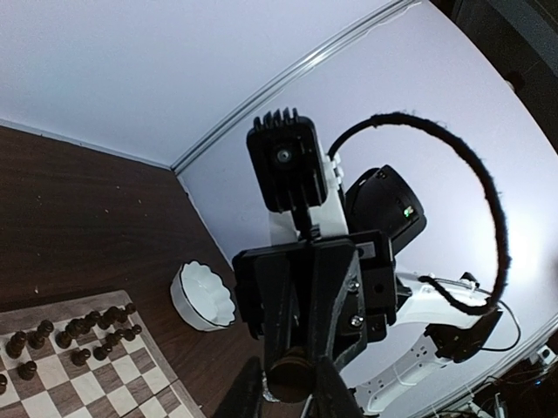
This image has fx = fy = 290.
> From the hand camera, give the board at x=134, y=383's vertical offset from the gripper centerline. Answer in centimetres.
20.1 cm down
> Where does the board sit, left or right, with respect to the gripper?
left
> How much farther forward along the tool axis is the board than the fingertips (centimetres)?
10.4 cm
